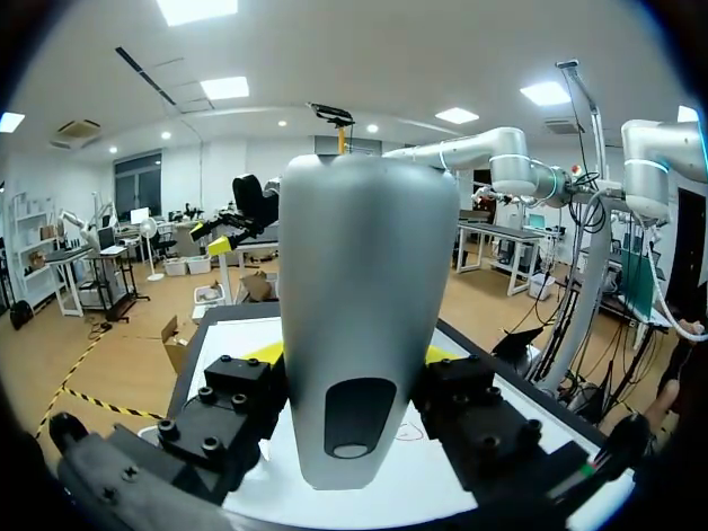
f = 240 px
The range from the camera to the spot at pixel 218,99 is 237.9 centimetres.
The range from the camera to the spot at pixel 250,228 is 39.7 centimetres.
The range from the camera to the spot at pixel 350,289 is 6.2 centimetres.
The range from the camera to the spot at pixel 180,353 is 116.5 centimetres.
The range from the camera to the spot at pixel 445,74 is 200.5 centimetres.
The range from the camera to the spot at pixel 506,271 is 347.2 centimetres.
